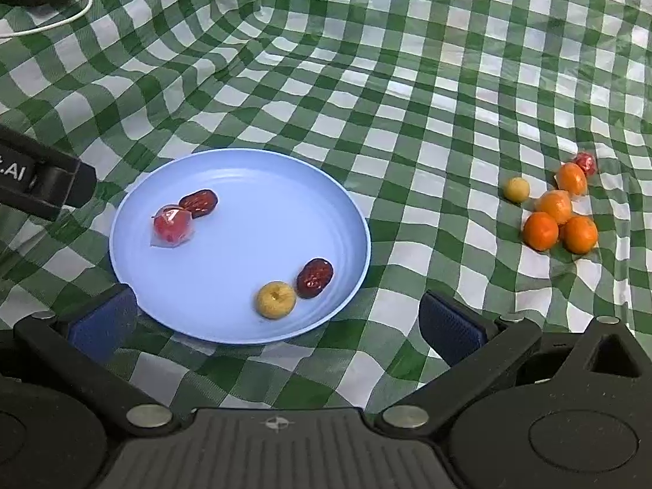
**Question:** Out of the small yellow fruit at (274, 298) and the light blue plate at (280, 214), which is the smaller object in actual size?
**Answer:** the small yellow fruit

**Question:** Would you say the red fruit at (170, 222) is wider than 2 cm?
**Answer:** yep

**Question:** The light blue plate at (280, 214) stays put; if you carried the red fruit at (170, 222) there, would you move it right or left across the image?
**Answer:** right

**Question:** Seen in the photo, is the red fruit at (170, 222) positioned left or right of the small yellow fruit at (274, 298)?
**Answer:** left

